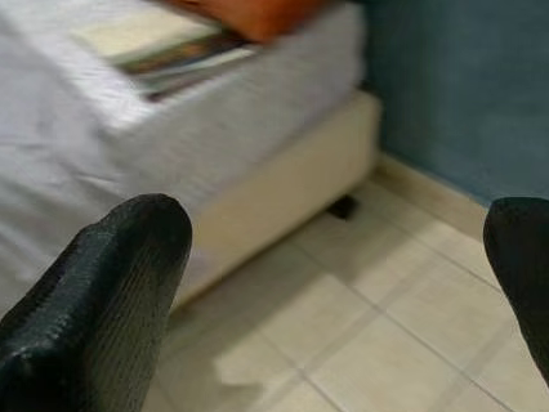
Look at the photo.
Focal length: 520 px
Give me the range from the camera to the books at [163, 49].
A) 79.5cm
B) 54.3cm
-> A
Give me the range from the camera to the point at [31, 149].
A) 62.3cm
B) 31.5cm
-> A
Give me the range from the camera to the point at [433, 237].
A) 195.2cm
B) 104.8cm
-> B
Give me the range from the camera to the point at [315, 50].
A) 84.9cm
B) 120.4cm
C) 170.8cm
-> A
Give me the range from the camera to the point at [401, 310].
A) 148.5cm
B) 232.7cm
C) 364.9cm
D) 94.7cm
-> D
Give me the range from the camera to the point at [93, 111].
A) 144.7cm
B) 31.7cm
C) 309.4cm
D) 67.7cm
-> D
